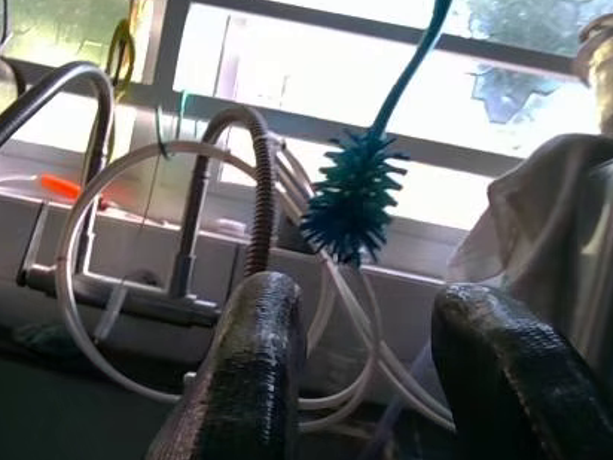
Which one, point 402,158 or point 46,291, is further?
point 46,291

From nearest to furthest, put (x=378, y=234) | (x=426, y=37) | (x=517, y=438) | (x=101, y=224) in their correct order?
(x=517, y=438) → (x=378, y=234) → (x=426, y=37) → (x=101, y=224)

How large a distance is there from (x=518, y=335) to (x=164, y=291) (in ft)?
1.542

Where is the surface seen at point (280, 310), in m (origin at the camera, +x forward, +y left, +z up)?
(0.090, 0.004, -0.012)

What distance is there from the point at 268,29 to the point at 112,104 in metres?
0.172

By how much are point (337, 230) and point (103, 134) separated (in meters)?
0.263

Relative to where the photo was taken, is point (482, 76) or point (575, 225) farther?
point (482, 76)

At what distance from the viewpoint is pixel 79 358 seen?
0.512 m

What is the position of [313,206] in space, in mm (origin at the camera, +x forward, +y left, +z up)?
(393, -4, 16)

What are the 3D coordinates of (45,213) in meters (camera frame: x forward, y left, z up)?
(0.553, 0.243, 0.015)

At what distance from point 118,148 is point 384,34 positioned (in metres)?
0.275

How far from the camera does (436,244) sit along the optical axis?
0.571 metres

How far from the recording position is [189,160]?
533 mm

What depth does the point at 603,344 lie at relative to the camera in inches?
12.66

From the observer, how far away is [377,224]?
1.265ft

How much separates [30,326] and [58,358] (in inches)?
2.07

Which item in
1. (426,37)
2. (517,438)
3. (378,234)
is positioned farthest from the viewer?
(426,37)

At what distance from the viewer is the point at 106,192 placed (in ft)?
1.791

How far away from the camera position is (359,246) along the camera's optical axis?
389mm

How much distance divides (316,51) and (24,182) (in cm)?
32.2

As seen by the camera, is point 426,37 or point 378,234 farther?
point 426,37

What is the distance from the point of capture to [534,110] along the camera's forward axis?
602 millimetres

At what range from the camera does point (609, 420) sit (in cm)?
6.1
